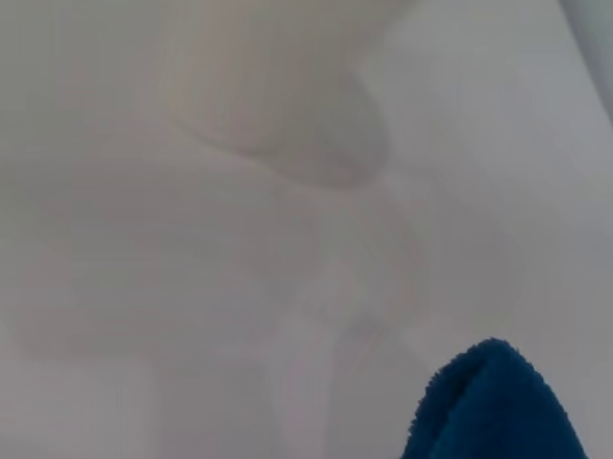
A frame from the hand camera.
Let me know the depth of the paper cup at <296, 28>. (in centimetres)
22.8 centimetres

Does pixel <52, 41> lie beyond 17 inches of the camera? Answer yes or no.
no

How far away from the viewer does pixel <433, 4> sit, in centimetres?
39.0 centimetres

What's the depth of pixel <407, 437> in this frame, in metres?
0.245 metres

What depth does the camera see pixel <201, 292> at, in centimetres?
23.8 centimetres

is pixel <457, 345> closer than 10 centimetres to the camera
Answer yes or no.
no

